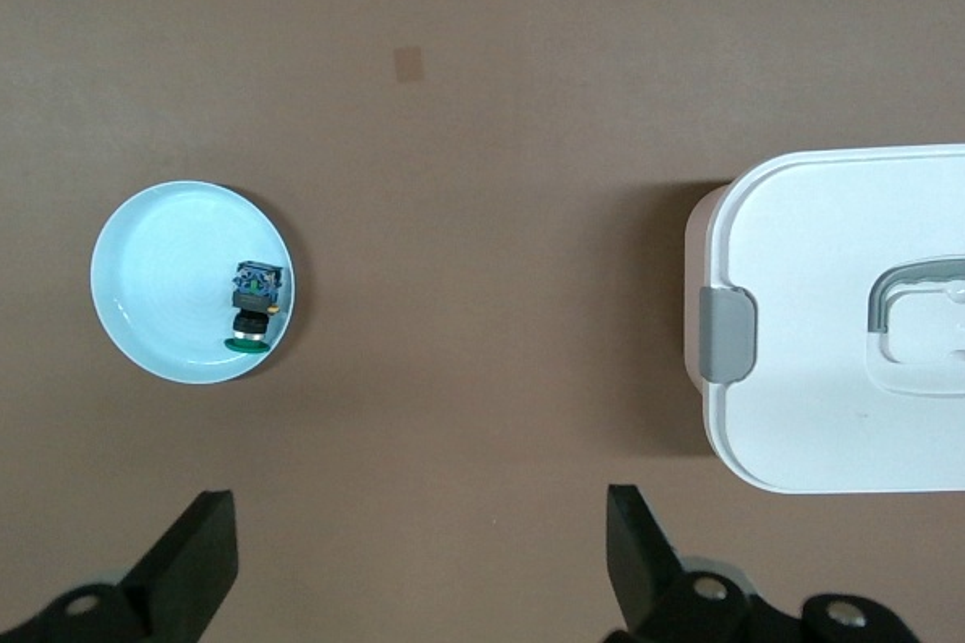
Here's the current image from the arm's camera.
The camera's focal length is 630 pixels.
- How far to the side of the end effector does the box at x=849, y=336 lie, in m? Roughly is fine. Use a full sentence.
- The off-center distance of the box at x=849, y=336 from the gripper centerline is 0.27 metres to the right.
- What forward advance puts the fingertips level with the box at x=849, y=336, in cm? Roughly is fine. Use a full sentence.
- Depth-wise, along the approach, the box at x=849, y=336 lies in front of the fingers by 25 centimetres.
